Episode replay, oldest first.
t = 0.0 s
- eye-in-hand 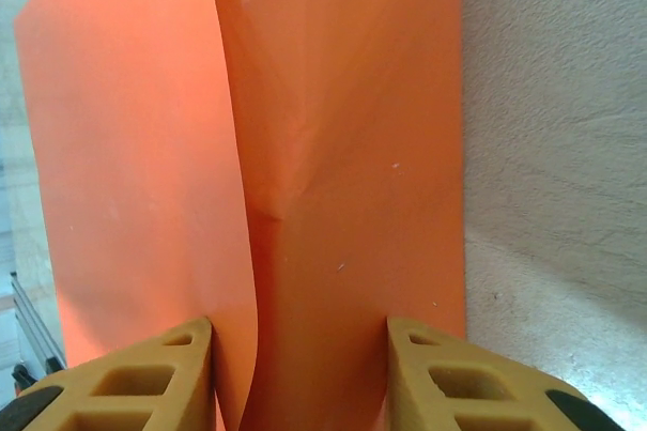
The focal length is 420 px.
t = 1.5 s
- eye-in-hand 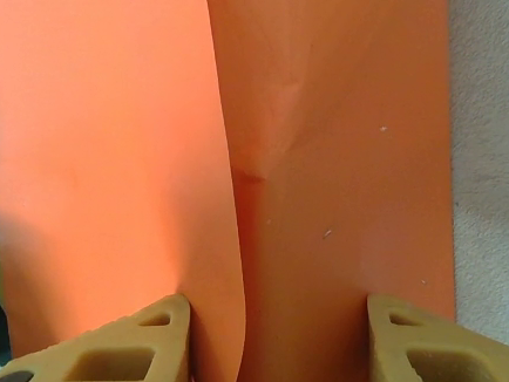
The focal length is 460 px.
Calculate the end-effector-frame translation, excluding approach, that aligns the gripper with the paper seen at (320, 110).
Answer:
The offset is 6 mm right and 44 mm up.
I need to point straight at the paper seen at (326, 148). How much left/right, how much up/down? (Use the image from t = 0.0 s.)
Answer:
You'd go 4 mm right and 45 mm up.
